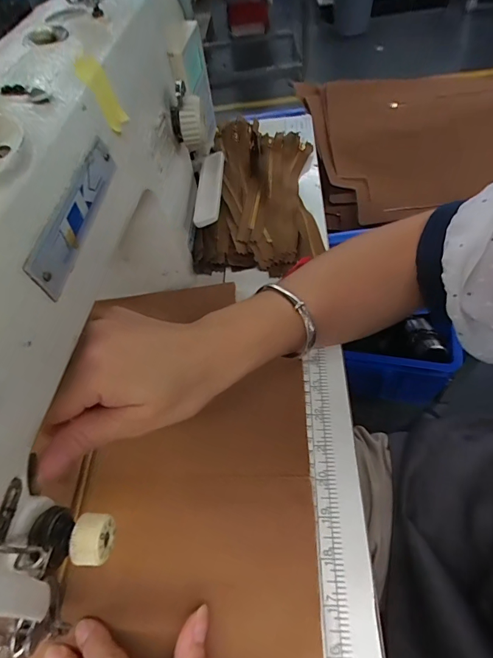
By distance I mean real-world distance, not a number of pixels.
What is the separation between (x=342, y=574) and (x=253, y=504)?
2.78 inches

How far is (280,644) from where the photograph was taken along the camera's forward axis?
0.792ft

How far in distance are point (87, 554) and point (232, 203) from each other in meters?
0.36

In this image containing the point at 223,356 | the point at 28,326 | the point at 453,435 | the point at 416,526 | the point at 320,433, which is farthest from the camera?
the point at 453,435

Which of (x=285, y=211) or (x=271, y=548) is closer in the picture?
(x=271, y=548)

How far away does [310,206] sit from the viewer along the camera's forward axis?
473mm

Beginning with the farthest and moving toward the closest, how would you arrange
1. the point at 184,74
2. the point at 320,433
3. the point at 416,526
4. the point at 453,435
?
the point at 453,435
the point at 416,526
the point at 184,74
the point at 320,433

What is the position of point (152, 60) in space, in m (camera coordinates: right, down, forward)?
(-0.076, -0.216, 0.328)

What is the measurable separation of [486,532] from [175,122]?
0.48m

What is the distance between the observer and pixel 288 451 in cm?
30.8

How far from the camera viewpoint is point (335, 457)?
30.5cm

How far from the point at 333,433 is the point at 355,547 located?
7.9cm

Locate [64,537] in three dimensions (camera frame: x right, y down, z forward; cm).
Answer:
(-7.9, 9.0, 17.6)

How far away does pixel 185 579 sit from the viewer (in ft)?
0.87

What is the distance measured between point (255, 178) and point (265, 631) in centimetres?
42.3

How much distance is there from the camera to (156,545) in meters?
0.28

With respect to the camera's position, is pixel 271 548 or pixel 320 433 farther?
pixel 320 433

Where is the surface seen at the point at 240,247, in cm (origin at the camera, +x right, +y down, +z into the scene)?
(-0.7, -8.5, 42.1)

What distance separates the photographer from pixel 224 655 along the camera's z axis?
0.787 ft

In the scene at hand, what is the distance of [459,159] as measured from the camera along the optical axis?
0.76 metres

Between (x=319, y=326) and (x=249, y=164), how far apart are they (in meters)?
0.25

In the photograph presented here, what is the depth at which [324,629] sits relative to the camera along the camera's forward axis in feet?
0.81

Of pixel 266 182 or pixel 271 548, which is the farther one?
pixel 266 182
